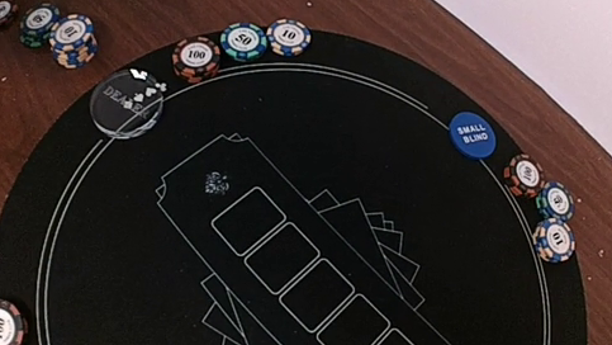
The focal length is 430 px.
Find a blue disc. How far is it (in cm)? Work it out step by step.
Location: (474, 140)
Endpoints: (454, 117), (490, 154)
Size in the image = √((490 − 454)² + (154 − 117)²) = 52 px
Actual size ≈ 4.8 cm
Depth = focal length × actual size / size in the image = 430 × 4.8 / 52 = 39.7 cm
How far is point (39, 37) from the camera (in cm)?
29.8
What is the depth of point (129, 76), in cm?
31.0
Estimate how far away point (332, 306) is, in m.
0.286
